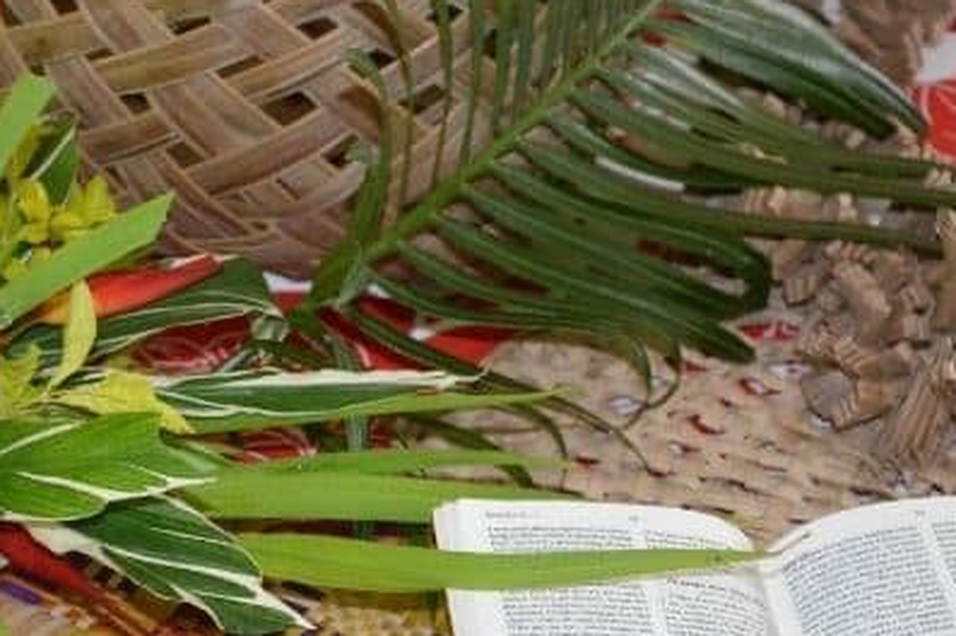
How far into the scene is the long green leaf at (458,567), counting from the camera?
44.0in
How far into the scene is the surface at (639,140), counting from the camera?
53.0in
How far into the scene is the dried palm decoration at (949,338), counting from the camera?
50.6in
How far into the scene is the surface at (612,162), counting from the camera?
52.4in
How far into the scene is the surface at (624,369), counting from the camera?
52.3in
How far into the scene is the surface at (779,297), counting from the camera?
54.1in
